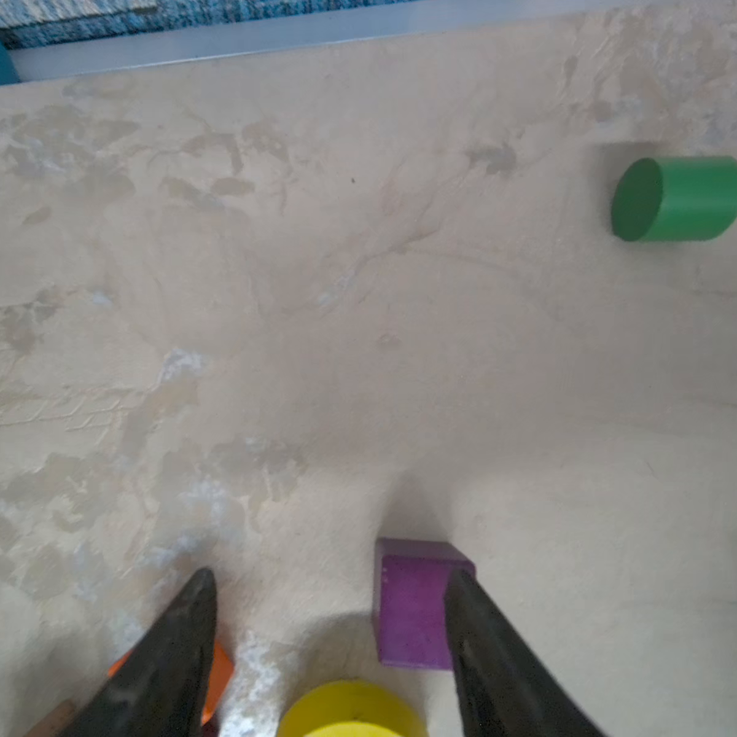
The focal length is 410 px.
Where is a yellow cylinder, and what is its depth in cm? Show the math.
Position in the image: (345, 707)
Edges: (290, 708), (410, 708)
Span in pixels = 410 - 290 = 120 px
Physical span: about 4.0 cm
Depth = focal length * physical span / span in pixels = 410 * 4.0 / 120 = 13.7 cm
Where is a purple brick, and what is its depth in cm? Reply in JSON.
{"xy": [414, 564], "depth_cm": 13.0}
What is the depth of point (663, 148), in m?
0.19
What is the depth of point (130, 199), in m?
0.19
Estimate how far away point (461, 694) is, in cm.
8.8
